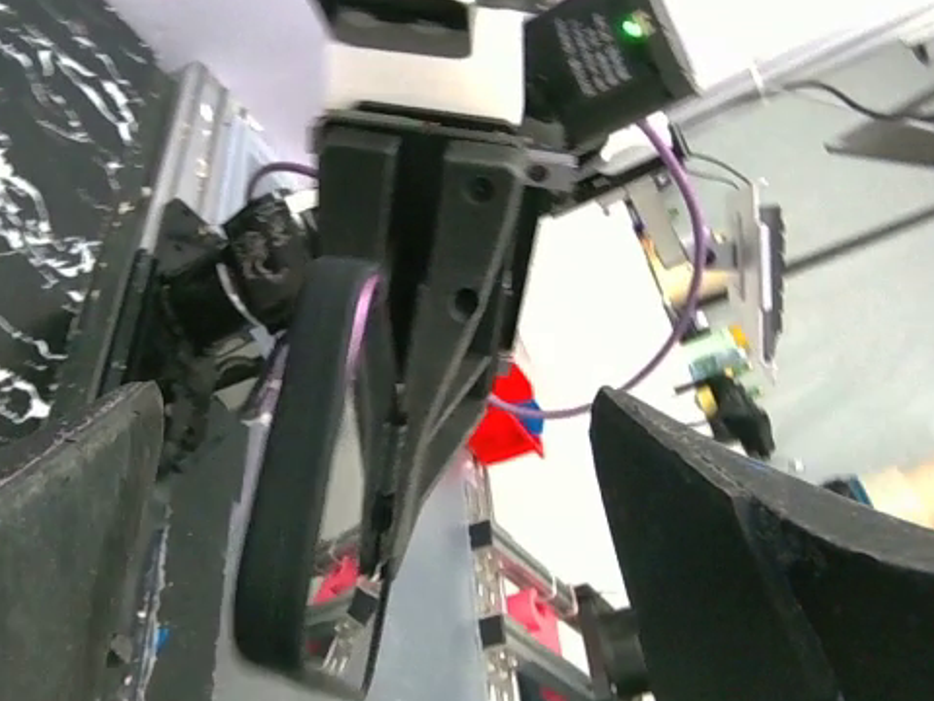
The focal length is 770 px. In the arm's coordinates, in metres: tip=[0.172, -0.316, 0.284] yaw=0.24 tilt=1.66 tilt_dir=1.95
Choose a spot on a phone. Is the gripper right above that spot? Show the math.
Phone: pixel (306, 458)
Where the gripper would land: left of the picture
Offset right in the picture ≈ -0.019 m, after correcting for the viewing angle (in raw pixels, the point is right of the landing spot)
Offset up in the picture ≈ -0.025 m
Picture right, in the arm's axes = (cos(yaw), sin(yaw)) = (cos(0.24), sin(0.24)) = (0.971, 0.238)
Picture up, in the arm's axes = (-sin(yaw), cos(yaw)) = (-0.238, 0.971)
Move = offset right × picture right + offset up × picture up = -0.019 × (0.971, 0.238) + (-0.025) × (-0.238, 0.971) = (-0.012, -0.029) m
Goal = tip + move = (0.172, -0.316) + (-0.012, -0.029) = (0.160, -0.345) m
Length of the move = √((-0.012)² + (-0.029)²) = 0.031 m
Lined up (within 0.02 m)? 0.031 ≥ 0.02, so no
